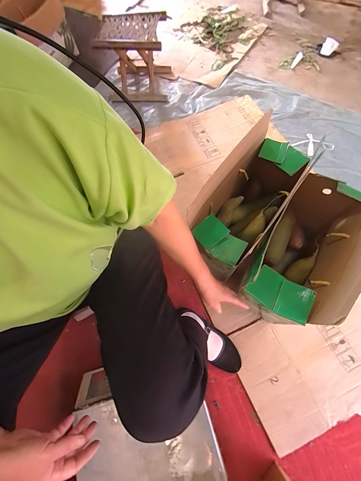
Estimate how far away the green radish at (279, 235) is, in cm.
57.4
